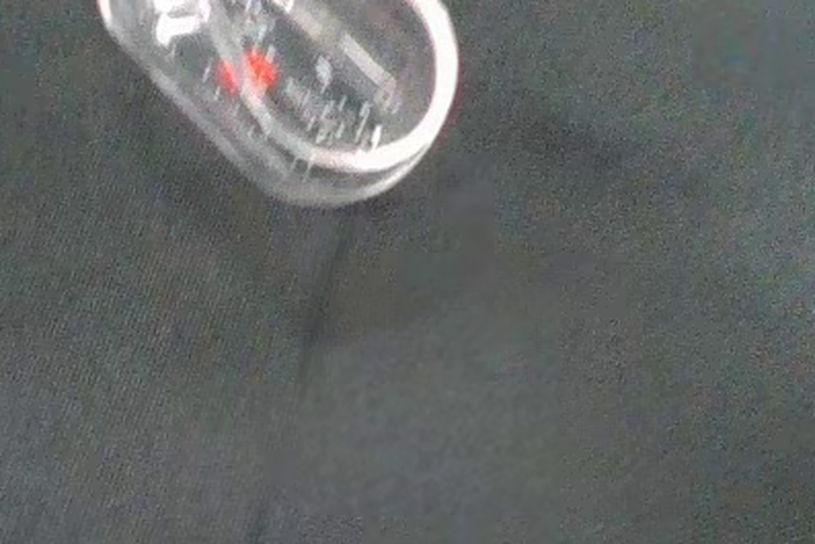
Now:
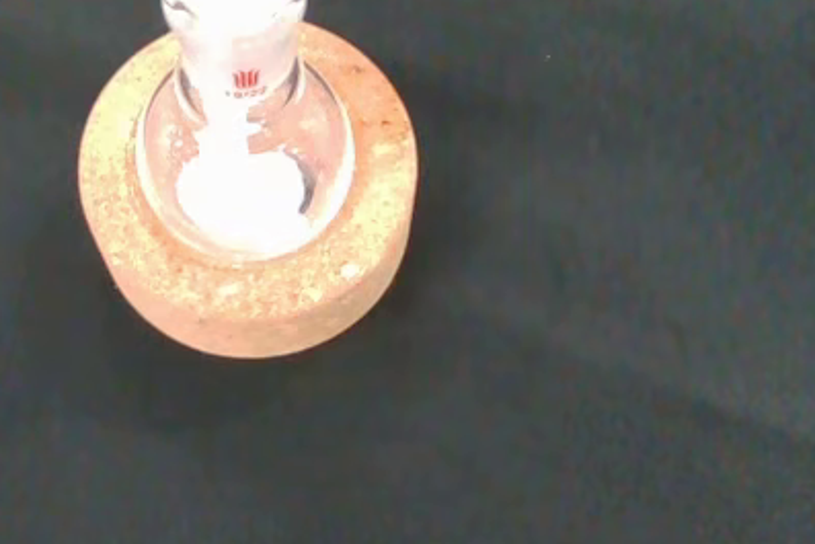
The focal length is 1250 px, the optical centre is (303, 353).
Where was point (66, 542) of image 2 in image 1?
out of view
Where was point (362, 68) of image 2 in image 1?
out of view
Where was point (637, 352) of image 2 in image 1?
out of view
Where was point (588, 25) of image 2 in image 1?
out of view
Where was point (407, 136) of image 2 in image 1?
out of view
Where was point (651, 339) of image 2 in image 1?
out of view
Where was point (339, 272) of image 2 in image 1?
out of view
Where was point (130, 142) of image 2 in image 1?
out of view
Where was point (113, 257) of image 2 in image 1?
out of view
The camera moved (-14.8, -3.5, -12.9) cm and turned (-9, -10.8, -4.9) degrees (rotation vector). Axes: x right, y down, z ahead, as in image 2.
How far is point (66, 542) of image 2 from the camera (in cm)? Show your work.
Same point in image 1: out of view, so can't triangulate
Depth ≈ 29.0 cm
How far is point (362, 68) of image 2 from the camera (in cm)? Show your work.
Same point in image 1: out of view, so can't triangulate
Depth ≈ 29.5 cm
